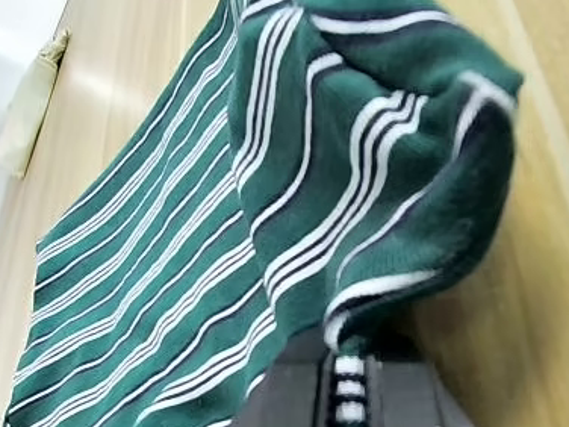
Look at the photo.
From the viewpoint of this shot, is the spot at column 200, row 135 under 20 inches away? Yep
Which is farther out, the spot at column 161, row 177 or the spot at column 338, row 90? spot at column 161, row 177
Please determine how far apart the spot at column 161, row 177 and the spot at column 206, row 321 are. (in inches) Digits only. 5.0
